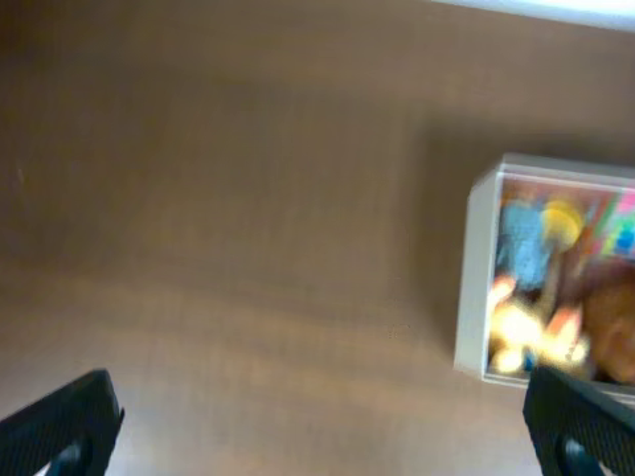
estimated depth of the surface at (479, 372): 36.9 centimetres
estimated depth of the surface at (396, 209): 48.0 centimetres
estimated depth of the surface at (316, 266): 47.4 centimetres
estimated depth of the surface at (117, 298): 47.6 centimetres
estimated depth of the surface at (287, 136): 49.8 centimetres
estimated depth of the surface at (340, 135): 49.6 centimetres
